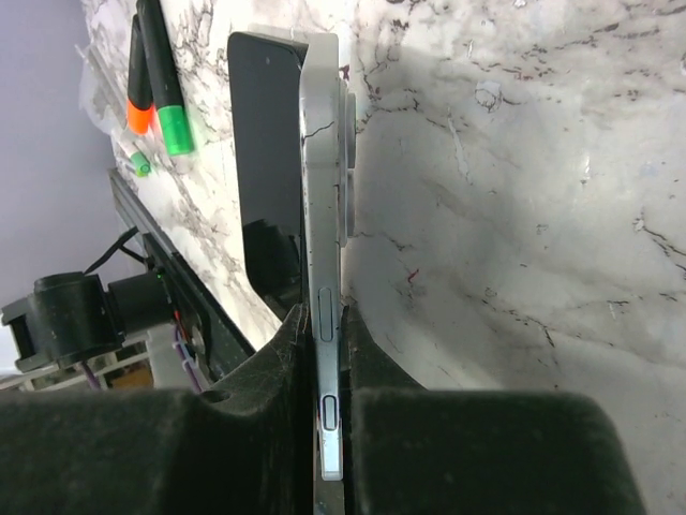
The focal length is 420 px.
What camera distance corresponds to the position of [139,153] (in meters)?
0.441

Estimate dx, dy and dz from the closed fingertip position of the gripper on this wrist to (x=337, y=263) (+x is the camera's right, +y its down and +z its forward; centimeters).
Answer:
(0.4, -1.9, -5.3)

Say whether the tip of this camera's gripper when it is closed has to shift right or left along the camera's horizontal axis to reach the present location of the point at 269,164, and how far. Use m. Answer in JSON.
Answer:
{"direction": "left", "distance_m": 0.030}

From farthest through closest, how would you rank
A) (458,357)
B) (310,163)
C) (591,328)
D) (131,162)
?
(131,162), (458,357), (591,328), (310,163)

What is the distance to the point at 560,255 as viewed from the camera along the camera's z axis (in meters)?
0.106

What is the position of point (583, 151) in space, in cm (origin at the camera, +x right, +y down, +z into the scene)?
(5.4, -2.5, 9.5)

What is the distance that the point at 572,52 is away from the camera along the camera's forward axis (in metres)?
0.091

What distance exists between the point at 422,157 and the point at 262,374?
0.280ft

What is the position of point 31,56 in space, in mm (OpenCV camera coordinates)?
(-399, -258, 526)

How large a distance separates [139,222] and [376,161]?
1.624 ft

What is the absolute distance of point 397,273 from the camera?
16.0 centimetres

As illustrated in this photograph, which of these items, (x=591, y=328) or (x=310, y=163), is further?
(x=591, y=328)

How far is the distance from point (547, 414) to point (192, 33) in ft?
0.953

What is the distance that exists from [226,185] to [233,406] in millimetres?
230

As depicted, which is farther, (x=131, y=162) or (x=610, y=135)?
(x=131, y=162)

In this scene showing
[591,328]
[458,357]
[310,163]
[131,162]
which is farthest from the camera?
[131,162]

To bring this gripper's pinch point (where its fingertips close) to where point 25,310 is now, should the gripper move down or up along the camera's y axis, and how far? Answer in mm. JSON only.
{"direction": "down", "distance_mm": 27}

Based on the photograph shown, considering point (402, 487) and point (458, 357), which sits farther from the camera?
point (458, 357)

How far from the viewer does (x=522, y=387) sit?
0.127 meters

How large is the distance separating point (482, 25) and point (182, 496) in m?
0.117

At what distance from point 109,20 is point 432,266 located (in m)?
0.441

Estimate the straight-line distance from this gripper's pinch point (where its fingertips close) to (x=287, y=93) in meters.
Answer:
0.089

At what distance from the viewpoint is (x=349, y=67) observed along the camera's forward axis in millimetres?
150

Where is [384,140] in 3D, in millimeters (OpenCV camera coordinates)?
(13, -42, 146)

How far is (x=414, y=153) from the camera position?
0.136 metres

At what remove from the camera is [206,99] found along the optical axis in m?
0.264

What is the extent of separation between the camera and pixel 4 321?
391 mm
